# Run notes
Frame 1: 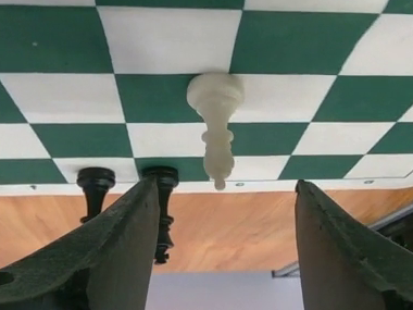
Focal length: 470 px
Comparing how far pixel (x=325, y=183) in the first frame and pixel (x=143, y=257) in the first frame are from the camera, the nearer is pixel (x=143, y=257) in the first frame.
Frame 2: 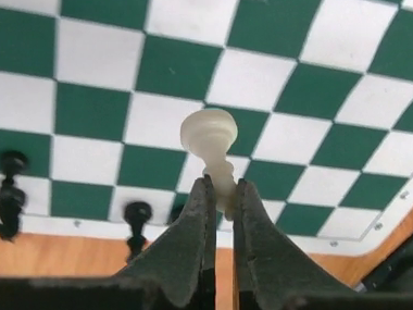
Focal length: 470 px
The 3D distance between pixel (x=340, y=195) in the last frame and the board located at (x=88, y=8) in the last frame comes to 19.9 centimetres.
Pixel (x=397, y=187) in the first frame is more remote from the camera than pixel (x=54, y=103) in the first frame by 10.9 centimetres.
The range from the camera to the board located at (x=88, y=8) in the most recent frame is 20.1 centimetres.
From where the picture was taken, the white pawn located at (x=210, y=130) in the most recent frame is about 15.2 centimetres away.
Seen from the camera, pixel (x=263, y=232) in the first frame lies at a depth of 39.1 centimetres.
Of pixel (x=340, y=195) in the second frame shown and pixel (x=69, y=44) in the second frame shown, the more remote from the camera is pixel (x=340, y=195) in the second frame shown.
